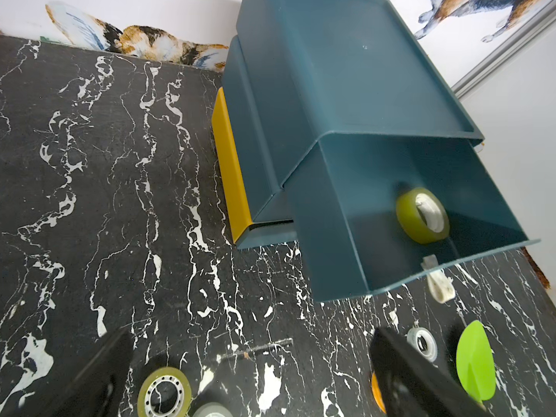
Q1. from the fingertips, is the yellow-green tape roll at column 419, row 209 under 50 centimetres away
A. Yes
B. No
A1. A.

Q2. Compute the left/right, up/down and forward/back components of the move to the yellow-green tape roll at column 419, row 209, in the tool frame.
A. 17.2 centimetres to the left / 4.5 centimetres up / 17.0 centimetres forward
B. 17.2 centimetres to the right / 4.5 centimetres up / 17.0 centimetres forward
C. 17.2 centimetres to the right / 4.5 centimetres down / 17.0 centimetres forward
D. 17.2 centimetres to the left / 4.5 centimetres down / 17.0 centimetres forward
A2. C.

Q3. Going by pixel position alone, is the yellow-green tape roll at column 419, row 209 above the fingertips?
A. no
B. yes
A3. B.

